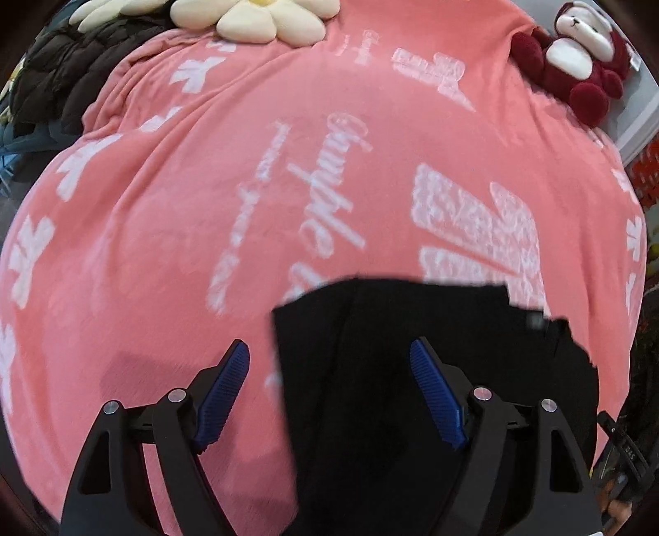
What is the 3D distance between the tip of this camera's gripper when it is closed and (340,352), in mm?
9

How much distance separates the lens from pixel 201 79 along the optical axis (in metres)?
0.309

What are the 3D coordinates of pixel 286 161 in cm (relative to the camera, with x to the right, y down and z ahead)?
(-4.0, -10.2, 20.8)

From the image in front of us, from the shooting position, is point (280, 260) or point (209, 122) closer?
point (280, 260)

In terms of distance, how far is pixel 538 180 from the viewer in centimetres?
40.1

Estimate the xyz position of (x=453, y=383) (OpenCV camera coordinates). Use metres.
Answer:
(0.043, 0.038, 0.078)

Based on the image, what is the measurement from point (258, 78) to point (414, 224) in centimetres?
33.7

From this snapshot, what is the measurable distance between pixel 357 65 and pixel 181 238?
50.2 centimetres

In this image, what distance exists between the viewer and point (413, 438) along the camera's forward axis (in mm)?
125

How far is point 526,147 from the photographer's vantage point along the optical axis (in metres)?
0.438

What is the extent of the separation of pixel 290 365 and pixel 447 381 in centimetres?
8.7

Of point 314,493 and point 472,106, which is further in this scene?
point 472,106

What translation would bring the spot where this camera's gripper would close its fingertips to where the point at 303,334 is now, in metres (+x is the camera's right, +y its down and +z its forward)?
(-0.016, -0.002, 0.012)

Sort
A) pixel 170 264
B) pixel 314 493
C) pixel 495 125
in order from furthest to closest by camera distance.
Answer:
pixel 495 125
pixel 170 264
pixel 314 493

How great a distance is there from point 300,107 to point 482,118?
46.9 centimetres

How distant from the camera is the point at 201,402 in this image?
2.67 inches

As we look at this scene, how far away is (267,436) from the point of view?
0.401 ft

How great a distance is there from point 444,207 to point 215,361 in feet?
0.741

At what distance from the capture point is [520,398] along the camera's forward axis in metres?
0.148

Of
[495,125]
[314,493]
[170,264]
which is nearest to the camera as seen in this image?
[314,493]

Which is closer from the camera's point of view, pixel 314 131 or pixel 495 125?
pixel 314 131

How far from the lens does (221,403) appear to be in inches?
3.09

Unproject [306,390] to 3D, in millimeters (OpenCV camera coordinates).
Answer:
(-13, 61, 128)

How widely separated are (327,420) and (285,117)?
0.289 meters

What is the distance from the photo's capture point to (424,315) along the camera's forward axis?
0.156 metres

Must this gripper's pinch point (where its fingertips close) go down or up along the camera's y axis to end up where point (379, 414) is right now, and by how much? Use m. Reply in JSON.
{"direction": "down", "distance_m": 0.043}

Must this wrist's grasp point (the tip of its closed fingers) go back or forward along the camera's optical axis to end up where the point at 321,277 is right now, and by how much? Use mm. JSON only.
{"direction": "forward", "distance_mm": 35}
